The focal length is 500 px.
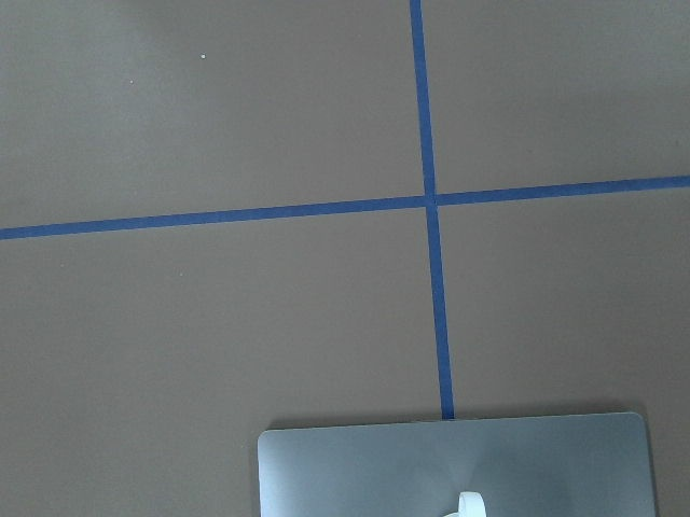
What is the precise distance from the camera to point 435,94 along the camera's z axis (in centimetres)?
43.7

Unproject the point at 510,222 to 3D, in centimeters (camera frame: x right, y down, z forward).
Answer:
(13.9, -3.2, 42.0)

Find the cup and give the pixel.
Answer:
[471, 504]

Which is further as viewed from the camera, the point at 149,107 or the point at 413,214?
the point at 149,107

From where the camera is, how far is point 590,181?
417mm

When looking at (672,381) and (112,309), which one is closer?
(672,381)

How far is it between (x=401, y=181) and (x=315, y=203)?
77 mm

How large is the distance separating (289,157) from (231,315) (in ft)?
0.482

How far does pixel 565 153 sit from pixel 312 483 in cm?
34.3

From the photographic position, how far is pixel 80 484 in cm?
42.7

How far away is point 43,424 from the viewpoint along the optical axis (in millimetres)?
436

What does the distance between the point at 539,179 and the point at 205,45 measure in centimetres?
32.2

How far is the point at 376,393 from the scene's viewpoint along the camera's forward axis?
0.414 meters

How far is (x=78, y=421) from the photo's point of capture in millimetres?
433

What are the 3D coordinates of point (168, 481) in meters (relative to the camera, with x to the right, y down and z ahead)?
(-0.148, 0.187, 0.420)

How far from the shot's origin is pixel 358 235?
43.0cm

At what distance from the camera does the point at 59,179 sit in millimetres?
460
